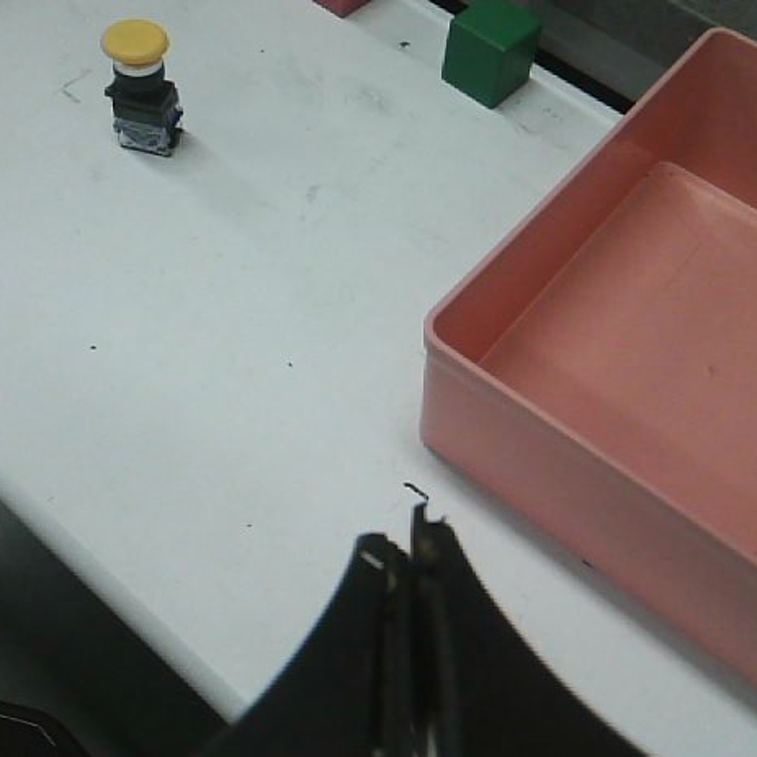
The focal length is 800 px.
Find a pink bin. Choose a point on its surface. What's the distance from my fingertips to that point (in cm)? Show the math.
Where the fingertips would meet: pixel (413, 594), depth ≈ 11.7 cm
Pink bin: pixel (676, 368), depth ≈ 48.0 cm
Forward = object depth − fingertip depth = 48.0 − 11.7 = 36.3 cm
Right of the fingertips ≈ 16.5 cm
Down from the fingertips ≈ -3.5 cm
Straight-line distance = √(forward² + right² + down²) = √(36.3² + 16.5² + (-3.5)²) = 40.0 cm
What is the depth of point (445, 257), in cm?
51.2
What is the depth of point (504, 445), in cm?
37.3
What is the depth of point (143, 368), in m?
0.442
